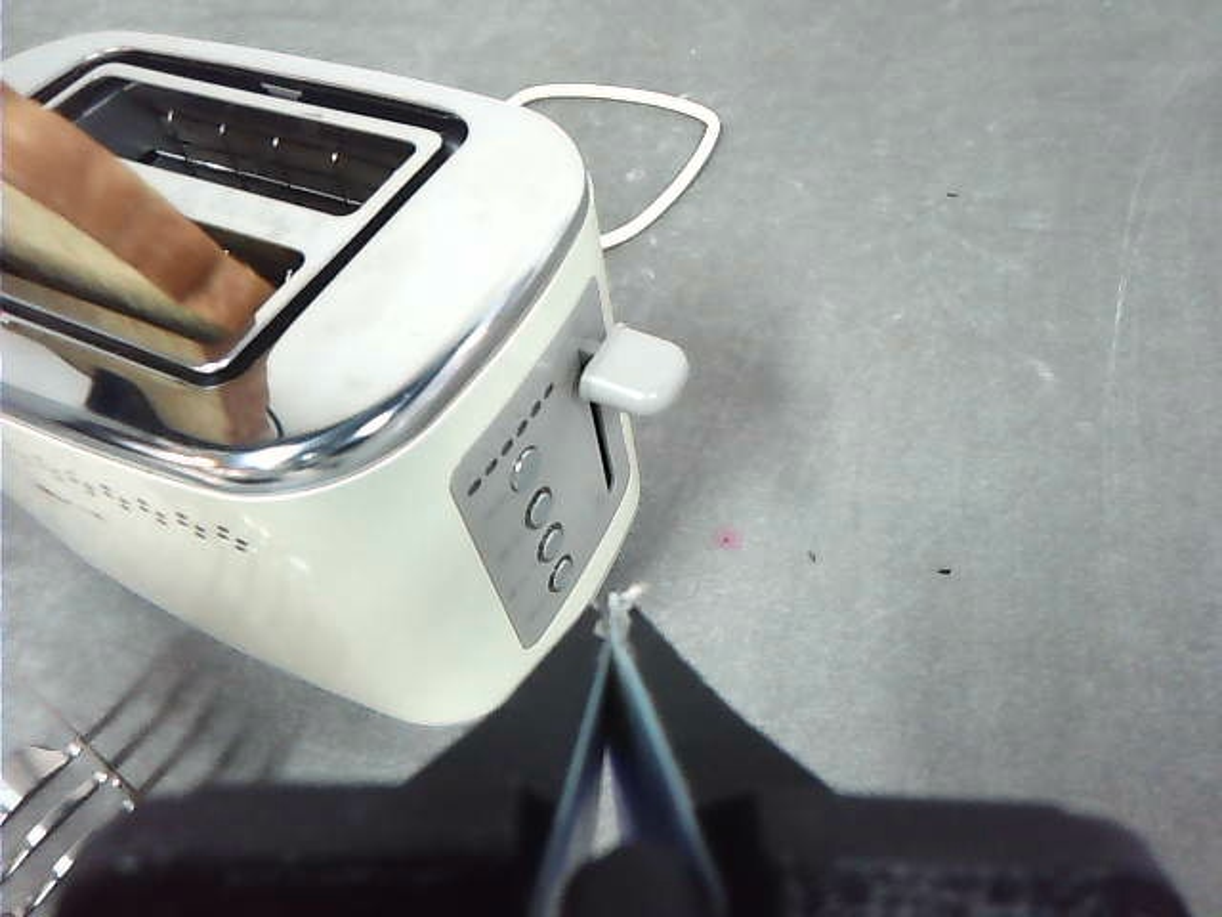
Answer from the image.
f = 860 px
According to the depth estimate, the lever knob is 26.7 cm from the camera.
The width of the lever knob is 3.0 cm.
